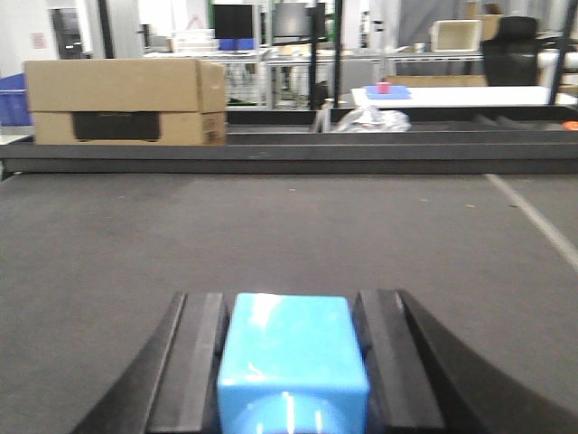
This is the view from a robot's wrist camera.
Question: The deep blue plastic bin at (x=14, y=115) is the target. Which way does the cardboard box at (x=111, y=101) have to move in the image to reach it, right or left?
Answer: left

Question: Would a person carrying the small sky-blue flat-faced block at (x=293, y=377) over to the deep blue plastic bin at (x=14, y=115) have to move it toward the right or the left side of the photo?
Answer: left

Question: Is the cardboard box at (x=111, y=101) too wide for gripper fingers that max out at 10 cm? (Y/N)
Answer: Y

